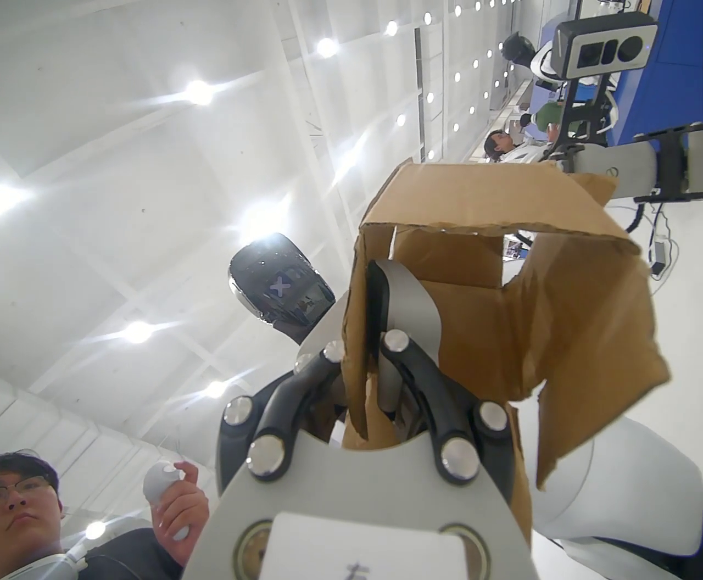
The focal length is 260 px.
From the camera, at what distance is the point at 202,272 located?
3.319 m

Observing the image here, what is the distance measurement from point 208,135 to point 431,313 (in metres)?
3.714

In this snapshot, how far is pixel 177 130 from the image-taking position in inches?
106.26

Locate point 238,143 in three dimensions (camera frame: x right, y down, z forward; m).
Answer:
(-1.534, -1.615, 3.153)

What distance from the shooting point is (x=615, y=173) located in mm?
182

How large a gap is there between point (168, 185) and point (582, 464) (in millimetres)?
3703

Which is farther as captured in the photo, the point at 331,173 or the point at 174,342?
the point at 331,173

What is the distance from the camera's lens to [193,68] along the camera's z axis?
2602 mm

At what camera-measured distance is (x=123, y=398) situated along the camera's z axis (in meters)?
3.153

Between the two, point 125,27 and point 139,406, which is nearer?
point 125,27

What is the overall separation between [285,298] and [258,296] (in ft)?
0.170

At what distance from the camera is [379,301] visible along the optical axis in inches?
4.25

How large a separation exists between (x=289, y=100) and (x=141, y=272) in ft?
9.252

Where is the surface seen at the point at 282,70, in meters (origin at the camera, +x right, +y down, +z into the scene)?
(-1.018, -2.584, 3.208)

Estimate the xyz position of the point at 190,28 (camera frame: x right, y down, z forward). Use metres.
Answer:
(-1.795, -2.537, 2.470)

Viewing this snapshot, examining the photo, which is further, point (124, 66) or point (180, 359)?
point (180, 359)

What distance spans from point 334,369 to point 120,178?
141.94 inches

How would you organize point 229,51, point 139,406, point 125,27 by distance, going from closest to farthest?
1. point 125,27
2. point 229,51
3. point 139,406

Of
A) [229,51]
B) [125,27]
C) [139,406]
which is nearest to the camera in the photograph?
[125,27]

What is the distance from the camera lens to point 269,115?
3.304m

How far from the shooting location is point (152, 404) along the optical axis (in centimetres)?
341.8

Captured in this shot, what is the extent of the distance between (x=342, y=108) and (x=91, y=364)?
16.207ft

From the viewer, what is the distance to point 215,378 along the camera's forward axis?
3876mm
